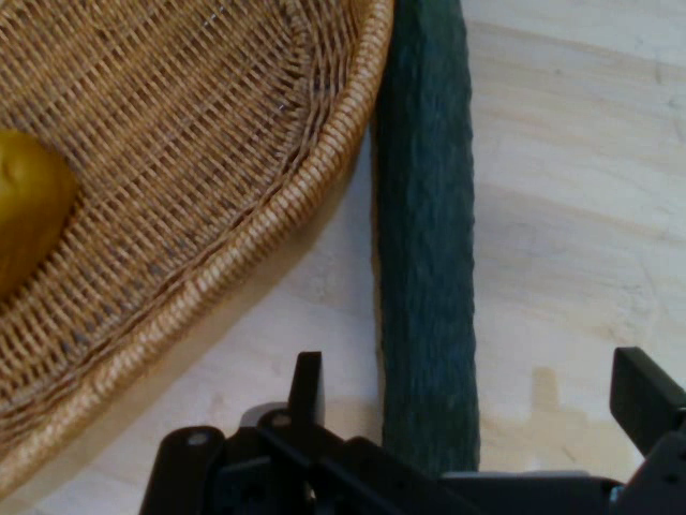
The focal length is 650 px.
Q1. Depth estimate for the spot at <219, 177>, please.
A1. 29.5 centimetres.

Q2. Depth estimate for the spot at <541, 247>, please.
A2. 26.7 centimetres.

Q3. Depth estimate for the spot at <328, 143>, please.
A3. 20.9 centimetres.

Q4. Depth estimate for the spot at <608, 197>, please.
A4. 26.8 centimetres.

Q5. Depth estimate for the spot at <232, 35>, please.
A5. 30.9 centimetres.

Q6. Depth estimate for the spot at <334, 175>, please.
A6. 21.5 centimetres.

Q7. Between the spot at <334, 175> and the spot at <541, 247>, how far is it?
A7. 10.2 centimetres.

